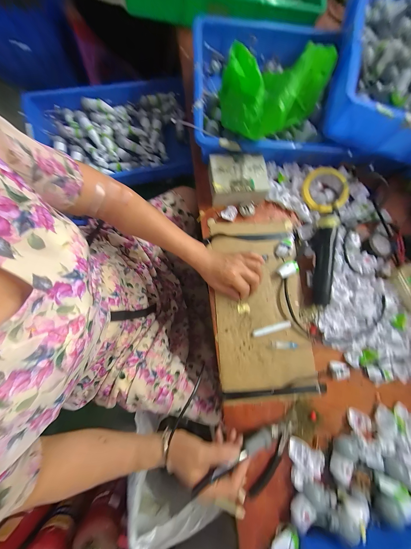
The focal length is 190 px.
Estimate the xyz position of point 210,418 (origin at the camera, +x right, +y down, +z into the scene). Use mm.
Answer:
(11, 308, 395)

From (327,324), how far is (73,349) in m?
0.440

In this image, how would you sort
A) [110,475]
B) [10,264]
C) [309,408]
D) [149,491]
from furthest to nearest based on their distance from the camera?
1. [149,491]
2. [309,408]
3. [110,475]
4. [10,264]

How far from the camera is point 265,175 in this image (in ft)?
1.351

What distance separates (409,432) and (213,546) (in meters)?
0.714

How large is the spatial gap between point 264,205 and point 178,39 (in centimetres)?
57.5

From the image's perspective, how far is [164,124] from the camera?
68.4 cm

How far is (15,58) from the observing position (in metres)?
1.086

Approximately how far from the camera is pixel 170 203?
1.604ft

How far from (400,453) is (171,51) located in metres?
1.175

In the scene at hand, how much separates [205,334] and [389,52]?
790mm

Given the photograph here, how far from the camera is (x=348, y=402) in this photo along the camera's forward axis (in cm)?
35.9

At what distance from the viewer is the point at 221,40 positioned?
18.74 inches

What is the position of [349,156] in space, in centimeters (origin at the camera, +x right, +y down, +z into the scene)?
(31.5, -25.8, 40.6)

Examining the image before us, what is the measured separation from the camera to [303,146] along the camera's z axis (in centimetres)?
39.8

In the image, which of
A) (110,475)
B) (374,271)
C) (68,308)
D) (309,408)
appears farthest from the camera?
(374,271)

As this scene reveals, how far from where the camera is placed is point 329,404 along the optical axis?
358mm

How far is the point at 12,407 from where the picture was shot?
0.513 ft

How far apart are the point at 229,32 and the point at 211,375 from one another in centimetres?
82.5

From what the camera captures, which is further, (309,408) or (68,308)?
(309,408)

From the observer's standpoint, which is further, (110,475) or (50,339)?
(110,475)

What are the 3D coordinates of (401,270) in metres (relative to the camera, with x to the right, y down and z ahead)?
(0.430, -0.009, 0.404)
